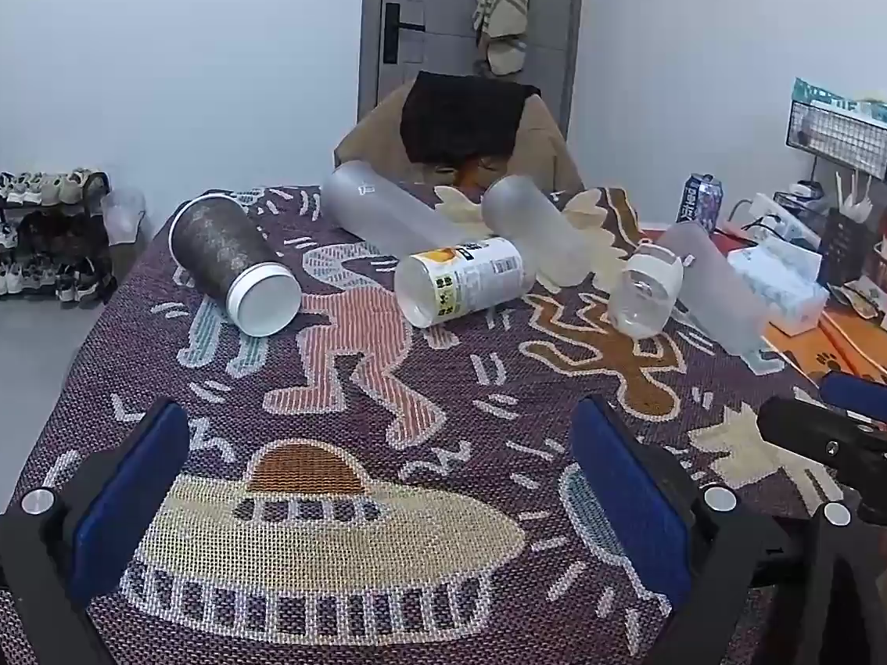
### Want the dark grey cup at pixel <235, 264> farther from the image centre? Push it from which side, right or left?
(a) left
(b) right
(b) right

### If the white sleeve at pixel <648, 289> slid into the frosted cup at pixel <386, 211>, which way would the frosted cup at pixel <386, 211> get knocked from the camera's view, left or right?
(a) left
(b) right
(a) left

### A crop window is centered on the white sleeve at pixel <648, 289>. To re-center it on the dark grey cup at pixel <235, 264>, which way should it slide, left or right?
(a) left
(b) right
(a) left

